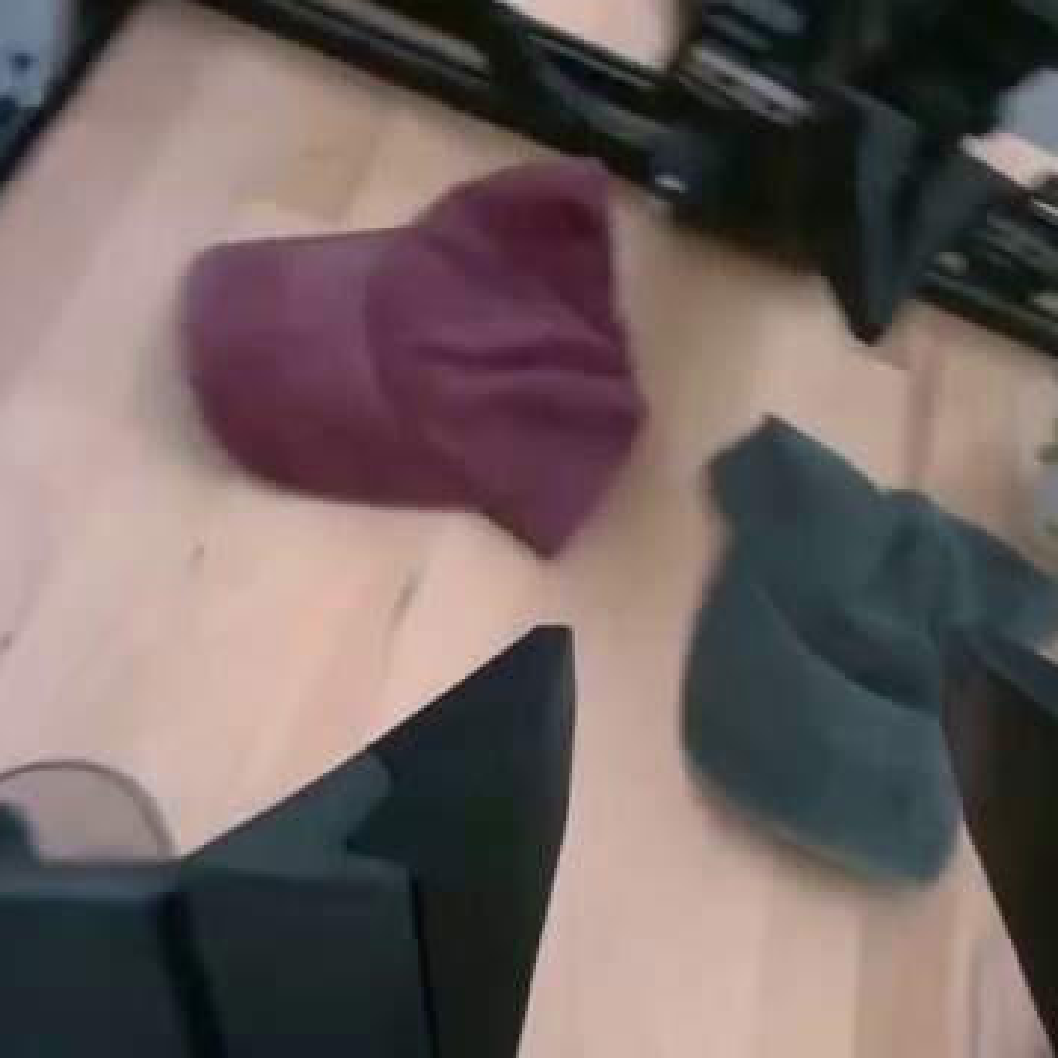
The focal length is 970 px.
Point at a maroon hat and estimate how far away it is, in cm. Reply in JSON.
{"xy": [422, 360], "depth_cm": 42.6}
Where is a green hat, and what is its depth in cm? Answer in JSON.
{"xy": [849, 659], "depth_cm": 44.2}
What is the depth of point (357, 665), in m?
0.413
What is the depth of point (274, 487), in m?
0.431
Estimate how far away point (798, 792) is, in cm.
42.3
